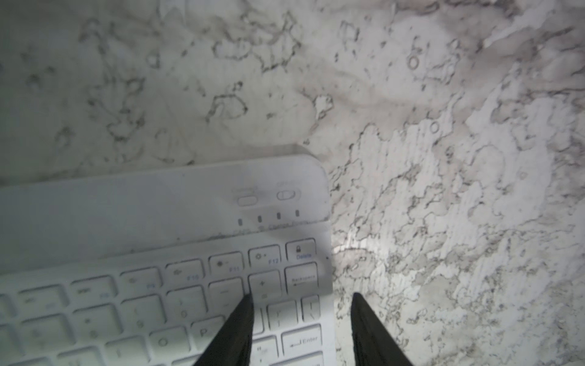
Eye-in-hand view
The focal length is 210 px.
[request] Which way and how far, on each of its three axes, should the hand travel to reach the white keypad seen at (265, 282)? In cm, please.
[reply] left: 1.5 centimetres, up: 1.2 centimetres and back: 0.0 centimetres
